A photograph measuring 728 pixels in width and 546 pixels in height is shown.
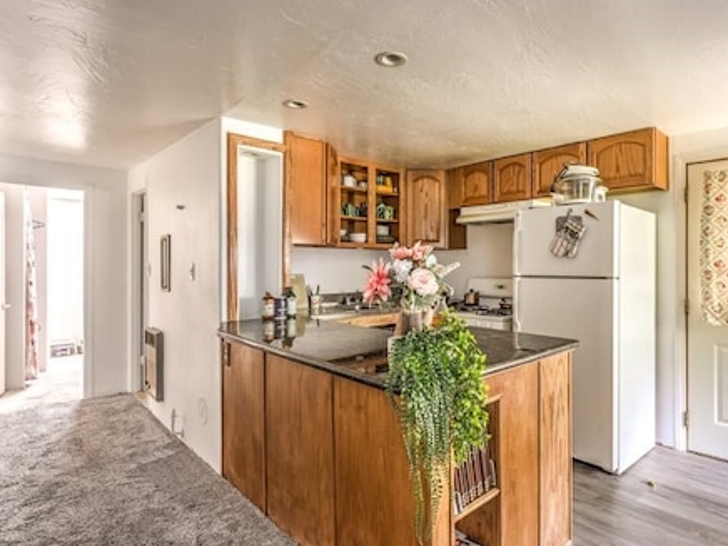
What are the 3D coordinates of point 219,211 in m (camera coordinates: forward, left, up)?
(2.90, 0.88, 0.39)

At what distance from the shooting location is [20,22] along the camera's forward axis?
5.94ft

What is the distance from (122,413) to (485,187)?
3.80m

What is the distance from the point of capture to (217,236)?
291 cm

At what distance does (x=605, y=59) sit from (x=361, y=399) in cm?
185

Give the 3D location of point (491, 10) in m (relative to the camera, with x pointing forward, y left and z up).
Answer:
(1.56, -0.48, 0.97)

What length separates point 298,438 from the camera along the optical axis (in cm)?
209

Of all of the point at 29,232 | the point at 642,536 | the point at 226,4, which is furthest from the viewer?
the point at 29,232

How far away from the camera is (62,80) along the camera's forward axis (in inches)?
93.8

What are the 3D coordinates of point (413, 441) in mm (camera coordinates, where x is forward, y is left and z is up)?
(1386, -164, -532)

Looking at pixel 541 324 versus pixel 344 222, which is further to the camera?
pixel 344 222

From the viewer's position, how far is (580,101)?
239cm

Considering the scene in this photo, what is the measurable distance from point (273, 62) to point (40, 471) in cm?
293

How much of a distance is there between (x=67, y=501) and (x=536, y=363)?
2657 millimetres

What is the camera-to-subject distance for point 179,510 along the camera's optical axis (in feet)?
8.28

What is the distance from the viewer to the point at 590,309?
2.70 meters

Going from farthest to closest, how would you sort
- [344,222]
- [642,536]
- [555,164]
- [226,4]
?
[344,222], [555,164], [642,536], [226,4]

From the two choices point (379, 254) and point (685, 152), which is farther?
point (379, 254)

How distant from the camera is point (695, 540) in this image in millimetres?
1956

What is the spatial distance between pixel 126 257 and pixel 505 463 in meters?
4.32

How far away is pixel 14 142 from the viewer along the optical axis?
373cm

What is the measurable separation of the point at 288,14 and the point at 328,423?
1.61 metres

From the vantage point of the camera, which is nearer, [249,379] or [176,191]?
[249,379]
